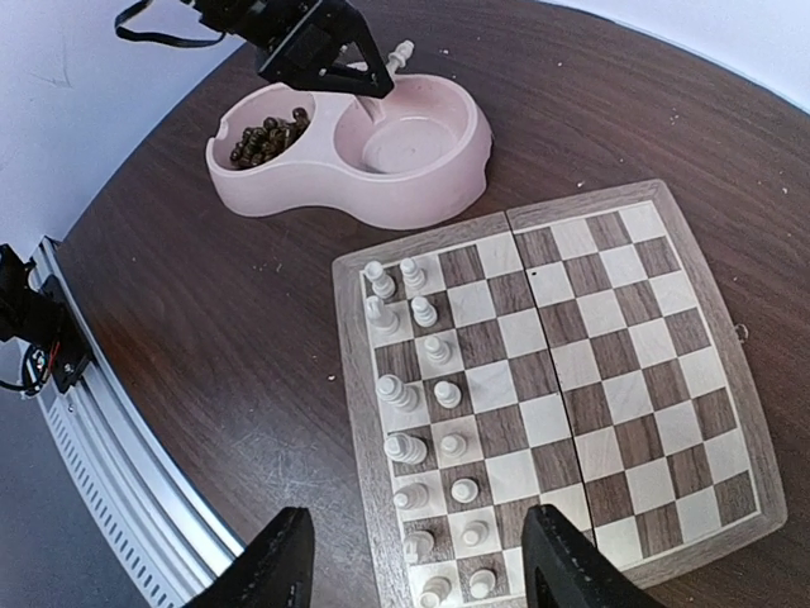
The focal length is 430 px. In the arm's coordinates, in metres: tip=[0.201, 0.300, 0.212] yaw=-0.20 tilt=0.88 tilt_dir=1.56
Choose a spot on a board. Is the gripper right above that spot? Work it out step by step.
Board: at (608, 379)
Going straight down, the gripper lands at: (480, 504)
Gap right in the picture ≈ 0.089 m
Gap up in the picture ≈ 0.073 m
Picture right, in the arm's axes = (cos(yaw), sin(yaw)) = (cos(-0.20), sin(-0.20)) = (0.980, -0.199)
Picture up, in the arm's axes = (-sin(yaw), cos(yaw)) = (0.199, 0.980)
Move = gap right × picture right + gap up × picture up = 0.089 × (0.980, -0.199) + 0.073 × (0.199, 0.980) = (0.102, 0.054) m
Goal = tip + move = (0.201, 0.300) + (0.102, 0.054) = (0.303, 0.354) m
Length of the move = √(0.102² + 0.054²) = 0.115 m
Lined up (within 0.02 m)? 0.115 ≥ 0.02, so no
